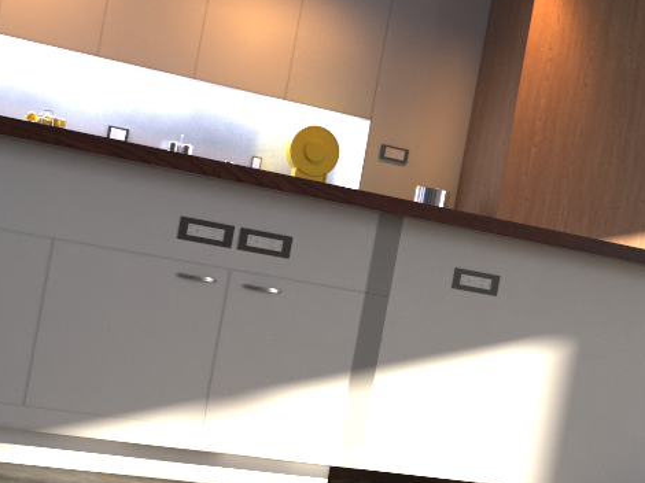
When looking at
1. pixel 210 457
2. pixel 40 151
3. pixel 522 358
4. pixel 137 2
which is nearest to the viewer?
pixel 40 151

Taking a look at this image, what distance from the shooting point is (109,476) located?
141 inches

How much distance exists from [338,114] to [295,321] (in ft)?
9.95

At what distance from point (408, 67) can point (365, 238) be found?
302cm

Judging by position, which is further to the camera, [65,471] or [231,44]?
[231,44]

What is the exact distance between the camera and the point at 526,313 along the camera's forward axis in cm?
396

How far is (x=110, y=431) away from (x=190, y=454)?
0.27m

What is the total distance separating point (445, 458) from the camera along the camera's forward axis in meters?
3.90

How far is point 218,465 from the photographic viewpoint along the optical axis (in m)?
3.73

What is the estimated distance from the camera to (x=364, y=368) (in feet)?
12.5

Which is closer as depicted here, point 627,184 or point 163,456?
point 163,456

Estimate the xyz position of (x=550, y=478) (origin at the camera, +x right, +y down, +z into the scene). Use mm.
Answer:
(768, 796, 4014)

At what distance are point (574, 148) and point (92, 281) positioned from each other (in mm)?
3473

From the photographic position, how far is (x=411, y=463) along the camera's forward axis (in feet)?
12.7

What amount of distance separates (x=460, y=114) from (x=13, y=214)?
3699 millimetres

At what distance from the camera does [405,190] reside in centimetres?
666

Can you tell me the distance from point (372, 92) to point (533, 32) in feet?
3.03

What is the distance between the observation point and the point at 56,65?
6.33 metres

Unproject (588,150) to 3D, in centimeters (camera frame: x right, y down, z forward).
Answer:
(140, -48, 636)

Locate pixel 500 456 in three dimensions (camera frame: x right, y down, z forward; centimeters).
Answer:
(59, 71, 395)

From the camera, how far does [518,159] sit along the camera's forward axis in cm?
624

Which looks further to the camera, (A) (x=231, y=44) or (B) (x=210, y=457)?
(A) (x=231, y=44)

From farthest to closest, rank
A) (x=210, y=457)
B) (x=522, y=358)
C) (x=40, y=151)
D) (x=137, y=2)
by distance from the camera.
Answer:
(x=137, y=2), (x=522, y=358), (x=210, y=457), (x=40, y=151)
